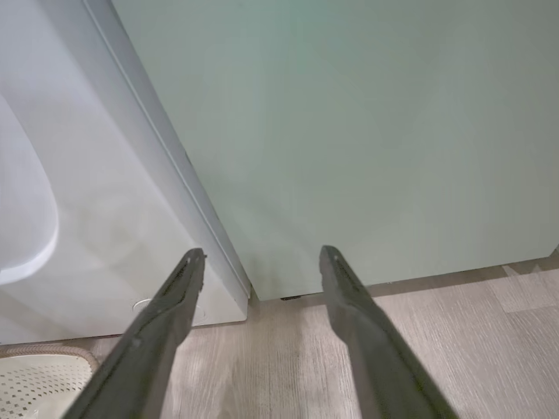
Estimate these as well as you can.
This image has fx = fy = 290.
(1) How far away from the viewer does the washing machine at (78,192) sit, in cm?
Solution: About 24.2 cm
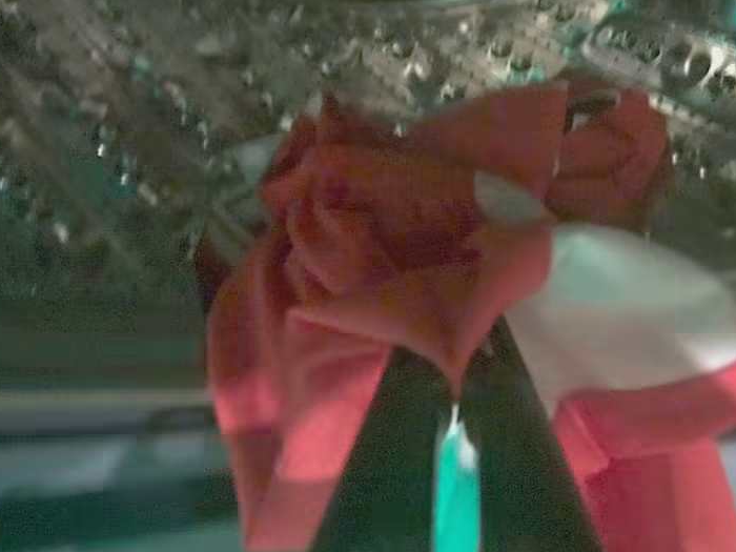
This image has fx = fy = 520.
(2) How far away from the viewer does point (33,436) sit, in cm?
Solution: About 15.0 cm
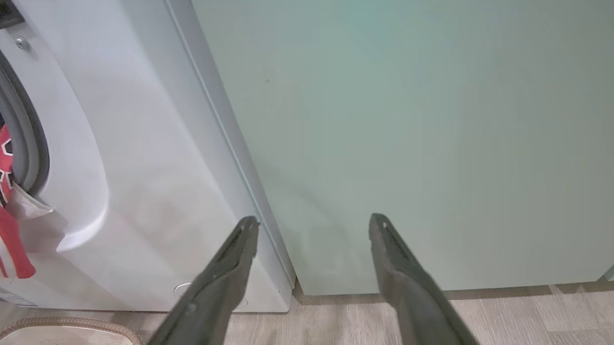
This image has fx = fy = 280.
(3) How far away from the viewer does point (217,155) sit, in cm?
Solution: About 23.7 cm
